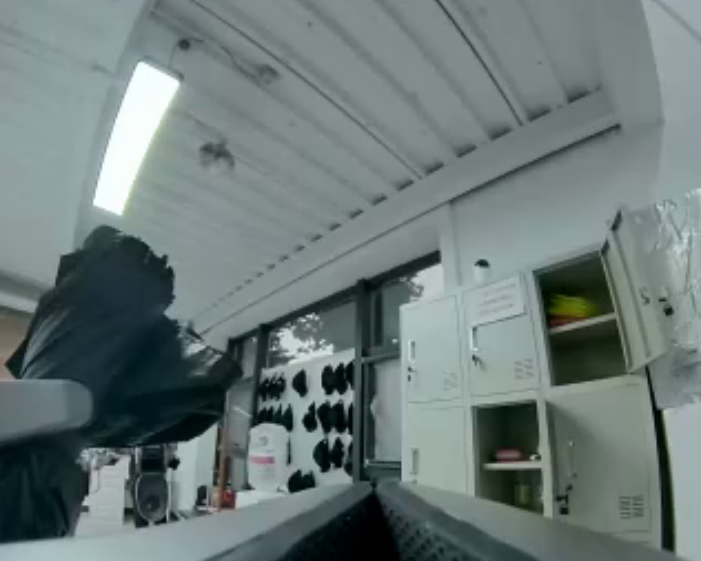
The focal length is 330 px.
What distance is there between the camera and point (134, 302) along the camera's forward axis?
23.8 cm

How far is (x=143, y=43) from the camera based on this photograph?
1.400m

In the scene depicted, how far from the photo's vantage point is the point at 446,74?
5.201ft

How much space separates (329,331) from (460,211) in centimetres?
168.6

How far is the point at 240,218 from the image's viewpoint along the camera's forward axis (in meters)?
2.749

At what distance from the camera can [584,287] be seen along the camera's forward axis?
117.8 centimetres

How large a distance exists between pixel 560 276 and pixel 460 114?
3.836 ft

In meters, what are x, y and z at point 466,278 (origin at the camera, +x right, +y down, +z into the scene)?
(0.668, -0.020, 1.861)

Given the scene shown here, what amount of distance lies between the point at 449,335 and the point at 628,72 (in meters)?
1.496

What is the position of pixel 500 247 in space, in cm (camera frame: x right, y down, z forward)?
(83.1, -19.8, 177.0)

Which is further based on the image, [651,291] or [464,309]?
[464,309]

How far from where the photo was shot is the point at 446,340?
1292mm

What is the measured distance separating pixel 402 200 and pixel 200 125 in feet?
4.528

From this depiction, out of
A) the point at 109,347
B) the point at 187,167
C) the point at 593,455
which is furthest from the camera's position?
the point at 187,167

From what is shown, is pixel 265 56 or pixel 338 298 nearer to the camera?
pixel 265 56

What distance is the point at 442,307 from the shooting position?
1.367 metres

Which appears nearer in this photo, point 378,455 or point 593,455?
point 593,455

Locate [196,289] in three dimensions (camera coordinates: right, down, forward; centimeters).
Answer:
(-191.7, 8.6, 401.4)

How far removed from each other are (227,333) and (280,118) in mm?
3503

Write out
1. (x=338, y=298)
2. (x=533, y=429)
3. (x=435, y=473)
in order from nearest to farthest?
(x=435, y=473), (x=533, y=429), (x=338, y=298)

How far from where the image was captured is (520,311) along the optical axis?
1106 mm

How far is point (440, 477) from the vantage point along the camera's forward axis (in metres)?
1.087

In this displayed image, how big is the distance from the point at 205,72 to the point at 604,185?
83.98 inches
